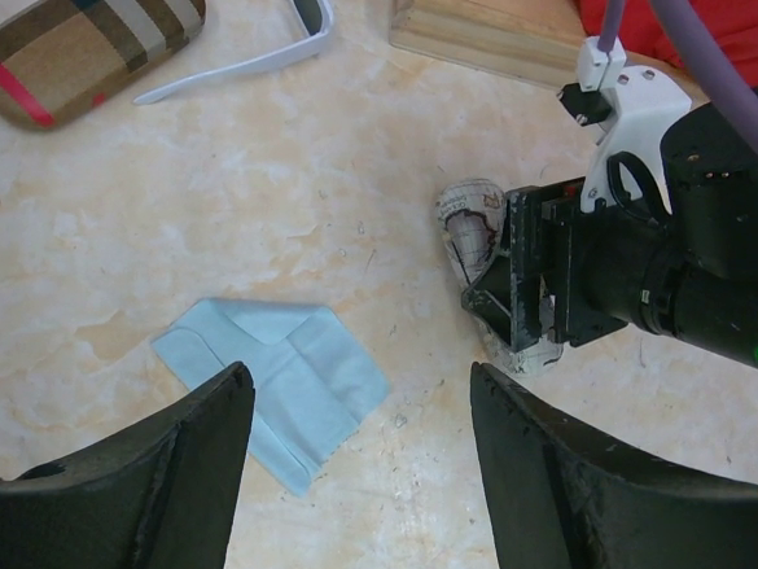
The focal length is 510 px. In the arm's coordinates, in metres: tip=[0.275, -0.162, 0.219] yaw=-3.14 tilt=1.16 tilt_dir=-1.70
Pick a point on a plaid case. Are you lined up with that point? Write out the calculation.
Plaid case: pixel (62, 55)
Spot straight below the gripper: (277, 418)
Offset right in the image: about -0.150 m
Offset up in the image: about 0.213 m
Image right, in the arm's axes = (cos(yaw), sin(yaw)) = (cos(-3.14), sin(-3.14)) = (-1.000, -0.002)
Image up, in the arm's axes = (-sin(yaw), cos(yaw)) = (0.002, -1.000)
Move = offset right * image right + offset up * image up = -0.150 * (-1.000, -0.002) + 0.213 * (0.002, -1.000) = (0.150, -0.213) m
Target = tip + move = (0.275, -0.162) + (0.150, -0.213) = (0.425, -0.375) m
Length of the move = sqrt(0.150^2 + (-0.213)^2) = 0.261 m
Lined up (within 0.02 m)? 0.261 >= 0.02, so no
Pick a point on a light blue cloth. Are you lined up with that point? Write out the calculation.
Light blue cloth: pixel (319, 383)
Spot straight below the gripper: (277, 418)
Offset right in the image: about 0.027 m
Offset up in the image: about 0.025 m
Image right, in the arm's axes = (cos(yaw), sin(yaw)) = (cos(-3.14), sin(-3.14)) = (-1.000, -0.002)
Image up, in the arm's axes = (-sin(yaw), cos(yaw)) = (0.002, -1.000)
Move = offset right * image right + offset up * image up = 0.027 * (-1.000, -0.002) + 0.025 * (0.002, -1.000) = (-0.027, -0.025) m
Target = tip + move = (0.275, -0.162) + (-0.027, -0.025) = (0.248, -0.187) m
Length of the move = sqrt((-0.027)^2 + (-0.025)^2) = 0.037 m
Lined up (within 0.02 m)? 0.037 >= 0.02, so no
